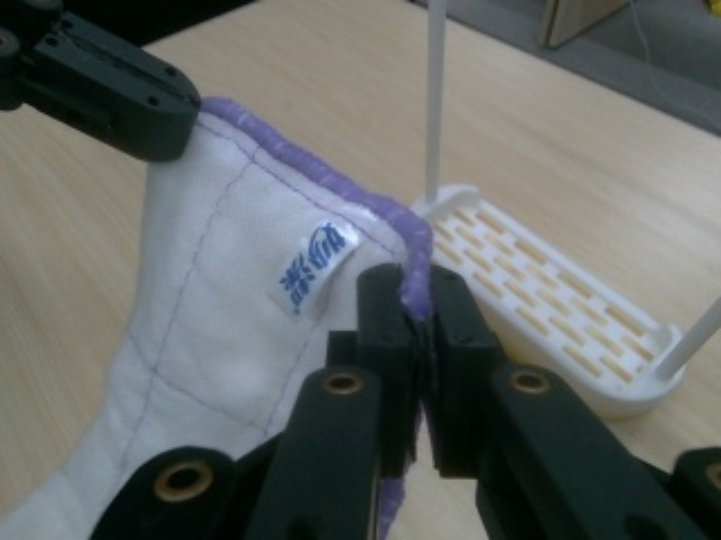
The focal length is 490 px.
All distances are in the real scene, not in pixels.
<question>I'd like to know the distance between point 686,185 and point 413,50. Say it as you would aloud.</question>
<answer>Twenty-six centimetres</answer>
<question>I'd like to know the distance between point 88,379 and point 426,217. Say it as you would aloud.</question>
<answer>Twenty-one centimetres</answer>
<question>I'd like to know the distance between point 474,284 and point 359,52. Say it as you would aloud.</question>
<answer>Thirty centimetres</answer>
<question>Are the camera and point 474,284 more than 40 centimetres apart? (yes/no)</question>
<answer>No</answer>
<question>Find which of point 686,185 and point 413,262 lies farther from the camera.</question>
<answer>Point 686,185</answer>
<question>Does point 88,379 or point 413,50 sit farther from the camera?</question>
<answer>Point 413,50</answer>
